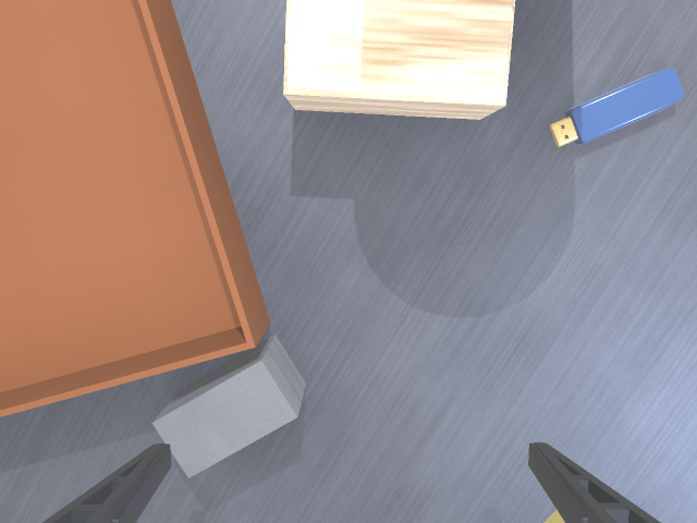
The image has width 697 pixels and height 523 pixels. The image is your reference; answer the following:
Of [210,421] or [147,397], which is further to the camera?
[147,397]

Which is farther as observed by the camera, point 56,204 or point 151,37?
point 56,204

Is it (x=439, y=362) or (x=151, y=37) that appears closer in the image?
(x=151, y=37)

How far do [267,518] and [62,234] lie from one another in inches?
5.14

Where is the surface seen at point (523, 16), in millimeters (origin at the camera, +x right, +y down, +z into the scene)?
(59, -83, 184)

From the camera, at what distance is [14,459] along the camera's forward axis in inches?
8.18

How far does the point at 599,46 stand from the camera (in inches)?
7.28

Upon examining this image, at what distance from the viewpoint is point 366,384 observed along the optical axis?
0.664 feet

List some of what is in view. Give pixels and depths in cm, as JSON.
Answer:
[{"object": "plug", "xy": [619, 108], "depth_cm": 18.1}, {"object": "block", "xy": [232, 406], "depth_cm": 17.2}]

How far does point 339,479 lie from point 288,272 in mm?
82

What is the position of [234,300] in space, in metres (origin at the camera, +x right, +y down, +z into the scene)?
(-0.035, 0.012, 0.167)

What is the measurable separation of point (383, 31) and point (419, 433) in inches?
5.54

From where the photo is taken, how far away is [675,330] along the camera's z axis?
0.650 ft

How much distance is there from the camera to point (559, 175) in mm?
191

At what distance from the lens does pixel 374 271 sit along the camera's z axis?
0.196 m

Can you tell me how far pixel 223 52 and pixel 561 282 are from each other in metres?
0.144

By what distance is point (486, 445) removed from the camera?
20.5 cm

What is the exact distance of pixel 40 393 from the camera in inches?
7.07
